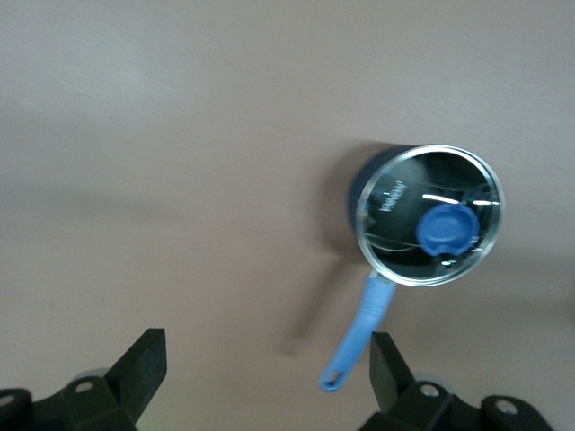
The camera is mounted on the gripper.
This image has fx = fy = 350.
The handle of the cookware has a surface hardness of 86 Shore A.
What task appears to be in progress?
The gripper appears to be approaching an item of cookware, possibly to grasp it by its handle.

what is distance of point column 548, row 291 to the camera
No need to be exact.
I'd say 54 cm.

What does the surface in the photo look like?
It is a plain, smooth, greyish-beige surface.

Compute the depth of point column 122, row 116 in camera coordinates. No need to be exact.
44 cm.

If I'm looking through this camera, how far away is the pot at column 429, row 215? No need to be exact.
It's roughly 35 cm from the lens.

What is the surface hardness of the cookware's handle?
The surface hardness of the handle is 86 Shore A.

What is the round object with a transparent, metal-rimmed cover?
A saucepan with a lid

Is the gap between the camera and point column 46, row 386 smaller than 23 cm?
No

